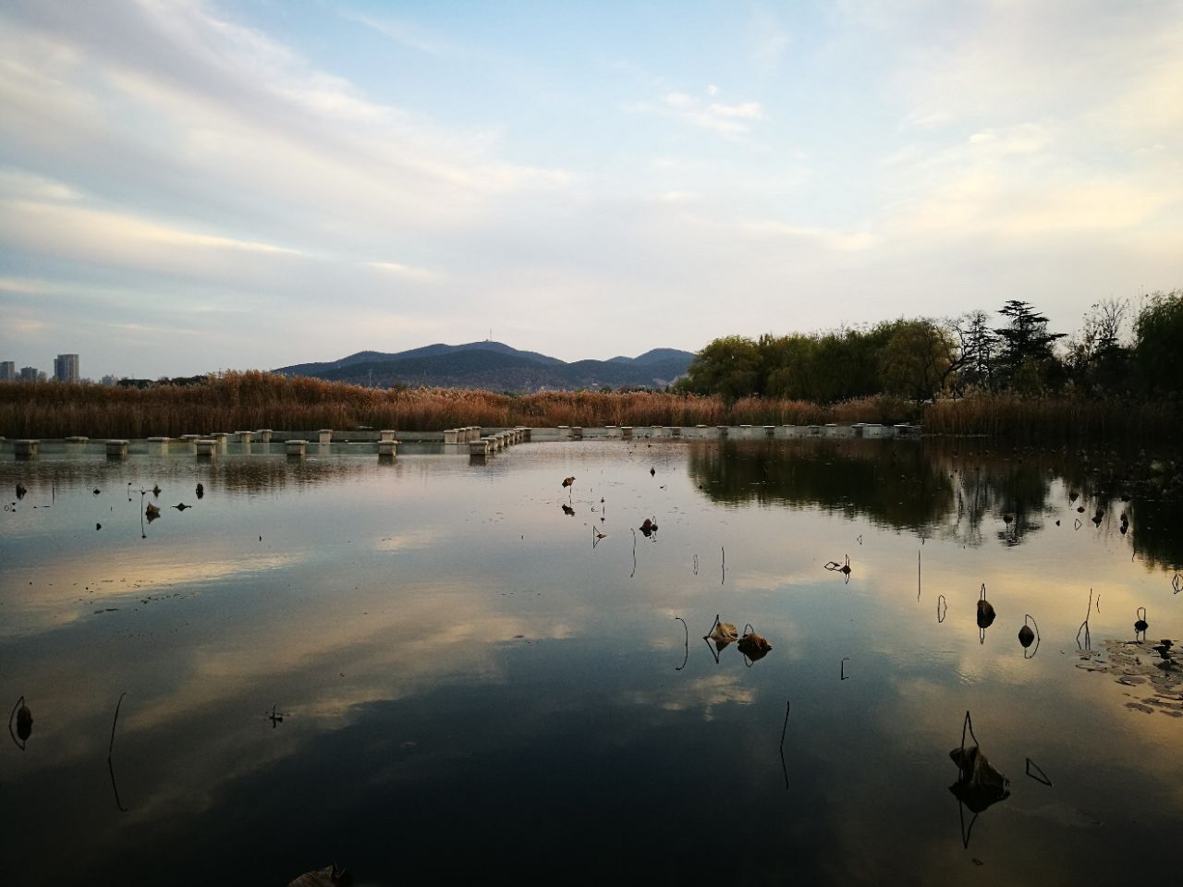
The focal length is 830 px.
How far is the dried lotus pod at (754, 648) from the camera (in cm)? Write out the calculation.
Edge pixels: (742, 634), (764, 657)
Actual span ≈ 20.0 cm
Span in pixels = √((764 − 742)² + (657 − 634)²) = 32 px
Distance from the camera = focal length × actual span / span in pixels = 830 × 20.0 / 32 = 518.8 cm
